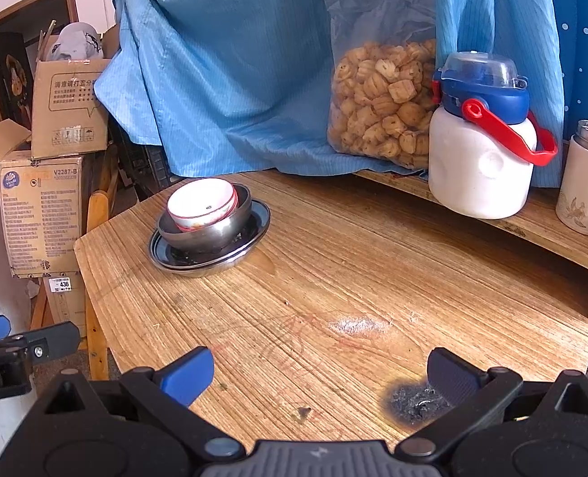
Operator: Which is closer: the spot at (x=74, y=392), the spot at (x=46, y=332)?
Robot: Pretty sure it's the spot at (x=74, y=392).
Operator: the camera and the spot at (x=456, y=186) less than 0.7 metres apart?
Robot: yes
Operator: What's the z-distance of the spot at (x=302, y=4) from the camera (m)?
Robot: That's 0.402 metres.
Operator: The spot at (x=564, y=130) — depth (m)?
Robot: It's roughly 0.264 metres from the lens.
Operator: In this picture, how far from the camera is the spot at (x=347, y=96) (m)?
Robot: Roughly 0.393 metres.
